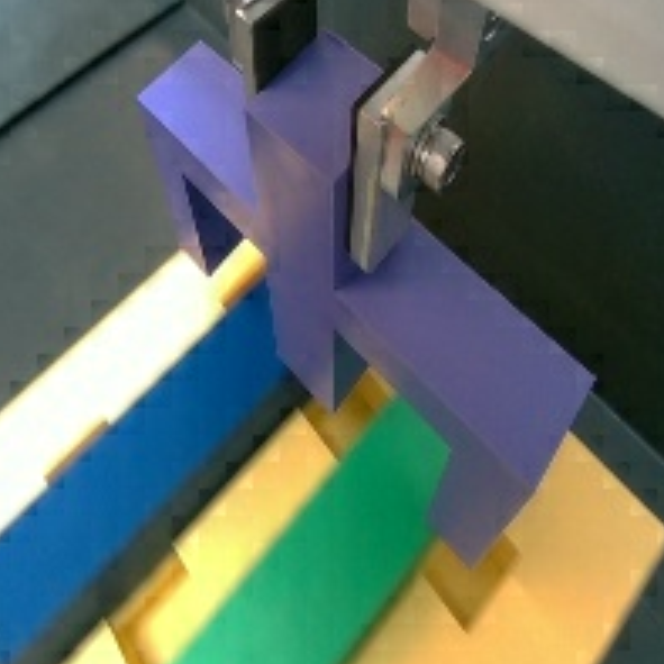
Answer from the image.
camera to the spot at x=621, y=173 distance pls
I need it in m. -> 0.243
The spot at x=453, y=281 — depth in m? -> 0.152
hey which is further back, the spot at x=389, y=264 or the spot at x=608, y=301 -> spot at x=608, y=301
Tell me the distance from the camera to the spot at x=79, y=348. I need it in m. -> 0.260
Could you estimate how far the spot at x=197, y=466 is from the camera in m? -> 0.207
dist the spot at x=621, y=173 to the spot at x=197, y=466 in m? -> 0.210
Check whether the distance from the camera to the spot at x=126, y=608 is below 0.3 m. (Y/N) -> Y
Distance of the spot at x=126, y=608 relative to the spot at x=608, y=301 in m? -> 0.253
